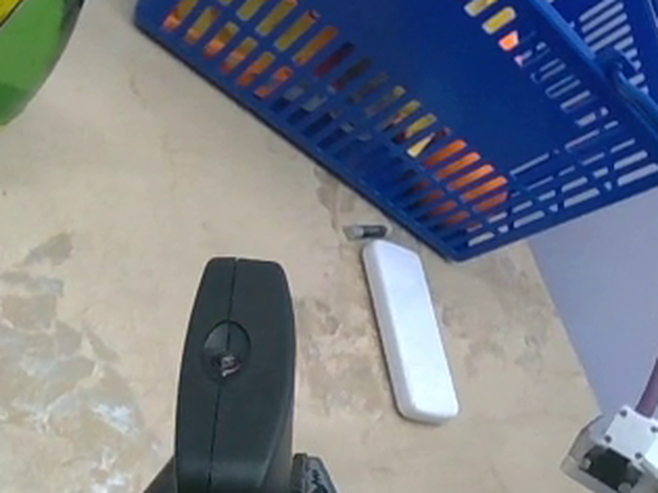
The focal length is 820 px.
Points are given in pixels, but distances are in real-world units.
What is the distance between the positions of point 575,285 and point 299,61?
425 millimetres

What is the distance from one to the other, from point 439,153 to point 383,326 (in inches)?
5.15

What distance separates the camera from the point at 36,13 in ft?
1.028

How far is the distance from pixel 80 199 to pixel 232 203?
0.115 meters

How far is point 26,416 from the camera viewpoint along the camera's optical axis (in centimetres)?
34.6

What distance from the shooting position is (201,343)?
3.78 inches

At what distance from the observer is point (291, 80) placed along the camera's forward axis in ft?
1.811

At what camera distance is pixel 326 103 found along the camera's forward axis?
56.5 cm

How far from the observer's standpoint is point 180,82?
0.540 m

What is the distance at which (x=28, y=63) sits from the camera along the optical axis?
1.082 ft

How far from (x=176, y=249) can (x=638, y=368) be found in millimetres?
514

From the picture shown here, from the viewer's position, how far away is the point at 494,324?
0.697 meters

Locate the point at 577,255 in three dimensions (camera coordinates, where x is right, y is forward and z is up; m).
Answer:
(0.249, 0.831, -0.011)

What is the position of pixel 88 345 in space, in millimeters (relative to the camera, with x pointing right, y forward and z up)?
(-117, 388, -48)

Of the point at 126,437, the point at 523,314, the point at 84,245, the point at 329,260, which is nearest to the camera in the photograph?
the point at 126,437

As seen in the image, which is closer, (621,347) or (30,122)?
(30,122)

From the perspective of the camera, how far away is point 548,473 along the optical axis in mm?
647

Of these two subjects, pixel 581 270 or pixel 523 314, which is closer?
pixel 523 314

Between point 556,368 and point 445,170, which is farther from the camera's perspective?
point 556,368

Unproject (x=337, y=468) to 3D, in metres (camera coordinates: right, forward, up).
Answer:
(0.005, 0.472, -0.132)

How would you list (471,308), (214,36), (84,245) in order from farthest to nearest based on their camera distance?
(471,308)
(214,36)
(84,245)

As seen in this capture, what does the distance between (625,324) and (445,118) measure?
0.352m

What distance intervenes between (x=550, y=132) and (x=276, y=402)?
0.503 metres
